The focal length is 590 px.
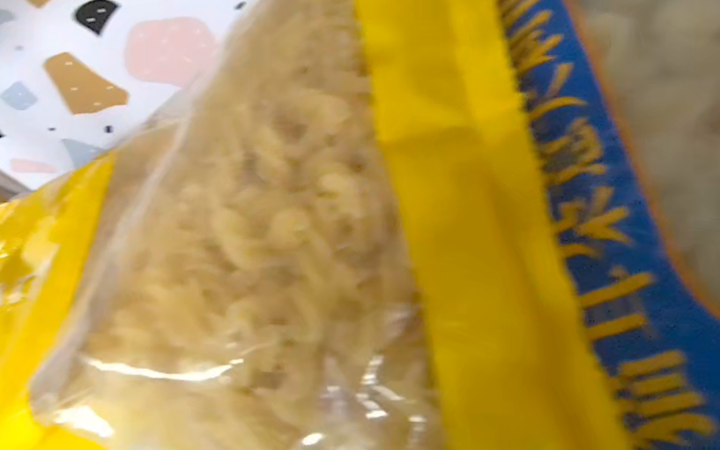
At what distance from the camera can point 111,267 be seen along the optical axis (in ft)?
0.55

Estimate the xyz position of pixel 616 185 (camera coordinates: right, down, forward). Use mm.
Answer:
(52, -7, 149)

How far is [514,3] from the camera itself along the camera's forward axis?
0.19 m

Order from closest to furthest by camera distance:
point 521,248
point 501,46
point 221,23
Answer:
point 521,248 < point 501,46 < point 221,23

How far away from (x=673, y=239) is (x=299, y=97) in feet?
0.31

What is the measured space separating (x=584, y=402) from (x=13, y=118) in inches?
14.41

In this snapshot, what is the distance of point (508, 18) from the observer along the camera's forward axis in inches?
7.37

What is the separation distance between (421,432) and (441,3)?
0.11 metres

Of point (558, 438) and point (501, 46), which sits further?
point (501, 46)

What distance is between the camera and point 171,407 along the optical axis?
5.61 inches

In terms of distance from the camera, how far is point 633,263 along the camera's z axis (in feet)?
0.46

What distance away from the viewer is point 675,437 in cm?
12.7

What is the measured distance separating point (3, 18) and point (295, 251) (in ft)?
0.86

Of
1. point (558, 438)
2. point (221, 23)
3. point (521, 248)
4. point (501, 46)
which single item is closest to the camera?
point (558, 438)

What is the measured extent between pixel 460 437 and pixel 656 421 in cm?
3.5

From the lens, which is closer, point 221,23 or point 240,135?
point 240,135

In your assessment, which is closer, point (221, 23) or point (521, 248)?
point (521, 248)

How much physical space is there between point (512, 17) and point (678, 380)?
0.10 meters

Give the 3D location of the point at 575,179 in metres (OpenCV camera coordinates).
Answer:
(0.046, -0.009, 0.155)

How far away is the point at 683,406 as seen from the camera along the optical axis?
0.13 meters

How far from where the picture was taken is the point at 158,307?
0.506ft

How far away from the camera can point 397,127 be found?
0.529 ft

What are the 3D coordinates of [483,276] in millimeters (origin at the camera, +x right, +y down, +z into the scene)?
(24, 11, 140)
